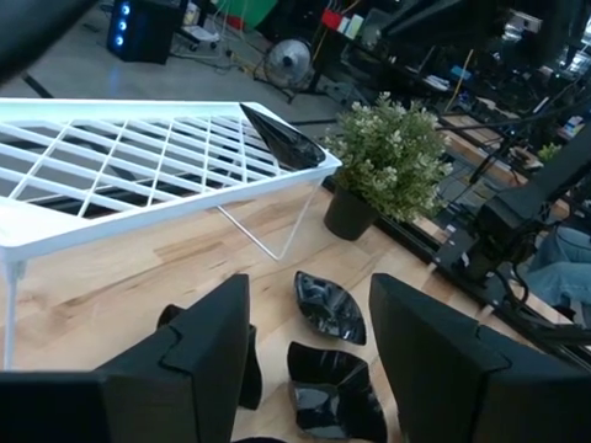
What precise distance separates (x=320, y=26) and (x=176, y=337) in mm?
4673

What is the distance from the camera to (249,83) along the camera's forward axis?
4.05m

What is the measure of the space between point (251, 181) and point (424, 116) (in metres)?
0.32

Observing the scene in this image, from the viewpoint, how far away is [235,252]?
1.656 ft

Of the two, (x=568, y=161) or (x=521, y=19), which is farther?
(x=568, y=161)

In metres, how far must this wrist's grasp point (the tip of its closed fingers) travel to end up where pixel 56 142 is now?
0.25

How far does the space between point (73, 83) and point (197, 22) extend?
6.607 feet

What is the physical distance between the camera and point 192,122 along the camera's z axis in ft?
1.30

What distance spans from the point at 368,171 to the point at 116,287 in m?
0.35

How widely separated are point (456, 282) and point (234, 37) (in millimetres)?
4765

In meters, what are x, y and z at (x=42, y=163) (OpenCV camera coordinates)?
(-0.163, -0.038, 0.248)

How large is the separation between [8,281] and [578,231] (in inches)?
101.06

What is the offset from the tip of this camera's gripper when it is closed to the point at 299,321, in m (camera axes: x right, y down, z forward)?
(0.000, 0.094, 0.346)

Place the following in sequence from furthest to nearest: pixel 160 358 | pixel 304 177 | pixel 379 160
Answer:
pixel 379 160, pixel 304 177, pixel 160 358

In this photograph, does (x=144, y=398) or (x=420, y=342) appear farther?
(x=420, y=342)

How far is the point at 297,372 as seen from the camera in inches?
14.65

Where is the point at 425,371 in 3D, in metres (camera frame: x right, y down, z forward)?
(0.025, 0.029, 0.077)

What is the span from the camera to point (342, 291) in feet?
1.60

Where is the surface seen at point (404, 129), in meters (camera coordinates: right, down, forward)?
(0.147, -0.124, 0.550)

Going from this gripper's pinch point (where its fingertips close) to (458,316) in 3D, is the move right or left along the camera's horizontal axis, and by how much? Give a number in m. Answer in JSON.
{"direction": "right", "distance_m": 0.028}

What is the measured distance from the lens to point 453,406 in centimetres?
6.8

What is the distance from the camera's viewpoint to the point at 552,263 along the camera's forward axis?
2.08m

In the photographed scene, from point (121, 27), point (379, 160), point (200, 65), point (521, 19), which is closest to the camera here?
point (521, 19)

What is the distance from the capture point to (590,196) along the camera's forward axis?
85.24 inches

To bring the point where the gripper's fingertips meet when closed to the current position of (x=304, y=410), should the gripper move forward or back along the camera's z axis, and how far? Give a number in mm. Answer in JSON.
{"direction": "forward", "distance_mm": 238}

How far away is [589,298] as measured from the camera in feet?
6.54

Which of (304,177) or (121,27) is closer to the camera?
(304,177)
